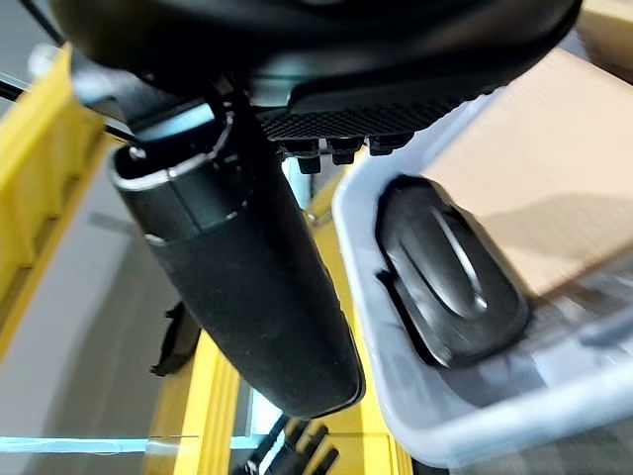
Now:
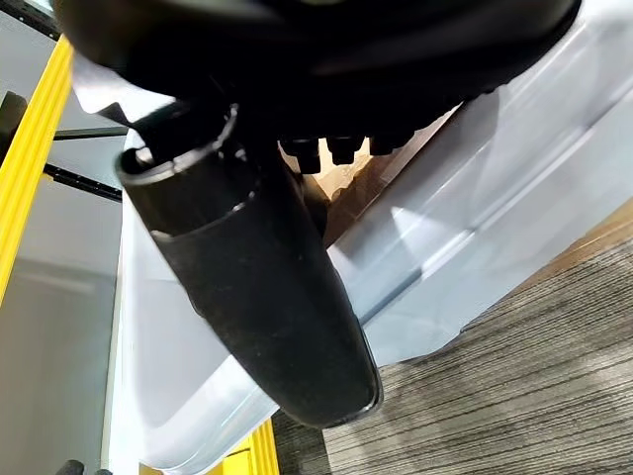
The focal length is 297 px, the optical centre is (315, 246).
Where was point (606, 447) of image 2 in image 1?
out of view
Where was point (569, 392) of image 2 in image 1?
out of view
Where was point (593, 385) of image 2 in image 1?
out of view
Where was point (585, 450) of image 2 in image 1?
out of view
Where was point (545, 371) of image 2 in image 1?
out of view
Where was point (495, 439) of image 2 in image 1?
out of view
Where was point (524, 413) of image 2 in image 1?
out of view
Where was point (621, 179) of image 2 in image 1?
out of view
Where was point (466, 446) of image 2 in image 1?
out of view
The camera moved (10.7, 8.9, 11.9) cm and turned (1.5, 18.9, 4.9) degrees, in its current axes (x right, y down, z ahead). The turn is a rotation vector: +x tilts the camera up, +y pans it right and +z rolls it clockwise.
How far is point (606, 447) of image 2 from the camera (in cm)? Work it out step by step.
In image 1: out of view, so can't triangulate
Depth: about 35.9 cm
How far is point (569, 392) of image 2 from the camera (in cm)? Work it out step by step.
In image 1: out of view, so can't triangulate
Depth: about 39.7 cm
